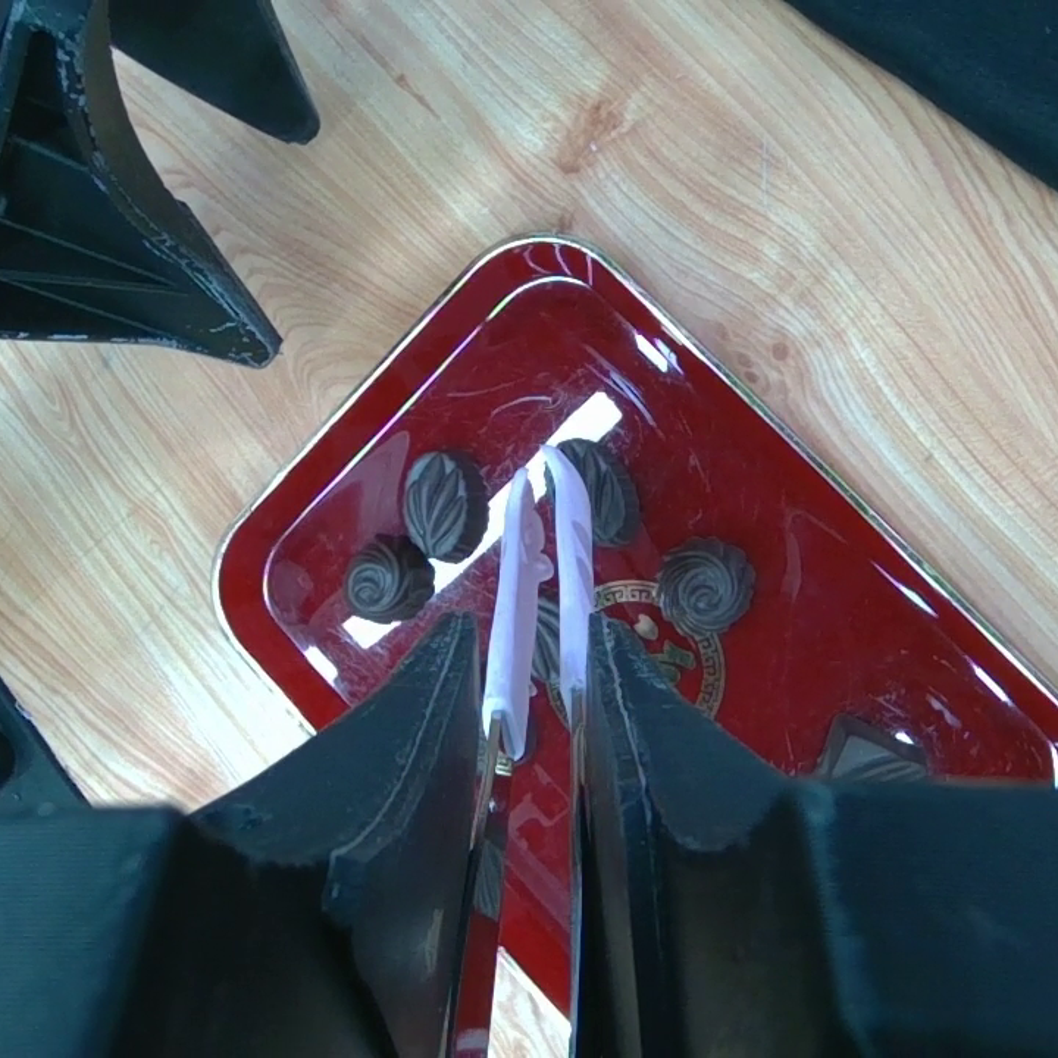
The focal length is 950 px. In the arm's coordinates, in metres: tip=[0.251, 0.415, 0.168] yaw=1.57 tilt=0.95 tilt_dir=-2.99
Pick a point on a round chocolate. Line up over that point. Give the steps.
Round chocolate: pixel (707, 578)
Spot straight below the gripper: (628, 604)
Error right in the picture ~ 0.025 m
Error up in the picture ~ 0.008 m
Picture right, in the arm's axes = (cos(yaw), sin(yaw)) = (cos(1.57), sin(1.57)) = (0.001, 1.000)
Picture up, in the arm's axes = (-sin(yaw), cos(yaw)) = (-1.000, 0.001)
Move = error right * picture right + error up * picture up = 0.025 * (0.001, 1.000) + 0.008 * (-1.000, 0.001) = (-0.008, 0.025) m
New position = tip + move = (0.251, 0.415) + (-0.008, 0.025) = (0.243, 0.440) m
Distance to move = sqrt((-0.008)**2 + 0.025**2) = 0.026 m
Lined up before the move (within 0.02 m)? 0.026 >= 0.02, so no
